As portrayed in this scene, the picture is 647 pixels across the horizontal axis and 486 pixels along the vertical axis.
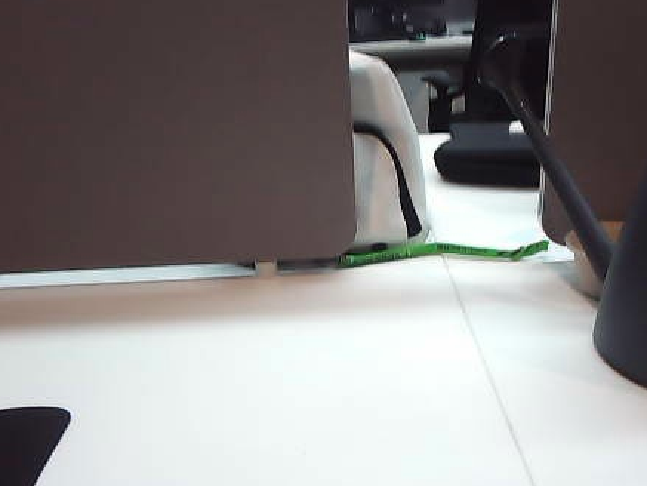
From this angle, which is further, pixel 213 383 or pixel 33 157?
pixel 33 157

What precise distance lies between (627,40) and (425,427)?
0.426 meters

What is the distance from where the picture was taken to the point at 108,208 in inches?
28.40

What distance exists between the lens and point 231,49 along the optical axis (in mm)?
662

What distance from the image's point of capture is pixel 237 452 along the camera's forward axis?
18.18 inches

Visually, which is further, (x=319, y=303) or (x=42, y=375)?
(x=319, y=303)

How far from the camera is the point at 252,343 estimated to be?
61.0 centimetres

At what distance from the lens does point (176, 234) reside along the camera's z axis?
0.732 m

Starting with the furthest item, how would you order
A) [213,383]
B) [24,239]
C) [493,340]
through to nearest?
[24,239] > [493,340] > [213,383]

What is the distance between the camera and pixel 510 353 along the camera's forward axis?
564 millimetres

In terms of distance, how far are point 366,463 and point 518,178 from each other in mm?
680

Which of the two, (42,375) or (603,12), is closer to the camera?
(42,375)

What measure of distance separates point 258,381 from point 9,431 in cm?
18.3

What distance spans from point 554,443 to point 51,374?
410 mm

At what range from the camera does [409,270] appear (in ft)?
2.441

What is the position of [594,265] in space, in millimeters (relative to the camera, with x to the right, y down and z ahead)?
(246, 21, 599)

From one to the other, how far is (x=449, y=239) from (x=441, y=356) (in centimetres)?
28.9

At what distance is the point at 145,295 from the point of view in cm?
72.6

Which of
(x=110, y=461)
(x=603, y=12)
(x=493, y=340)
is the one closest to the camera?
(x=110, y=461)

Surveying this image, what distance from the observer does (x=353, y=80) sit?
742 millimetres

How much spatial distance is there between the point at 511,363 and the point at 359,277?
0.228m

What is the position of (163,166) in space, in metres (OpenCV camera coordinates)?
(-0.163, -0.077, 0.704)

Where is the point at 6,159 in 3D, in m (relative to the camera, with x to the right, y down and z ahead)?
(-0.317, -0.083, 0.703)
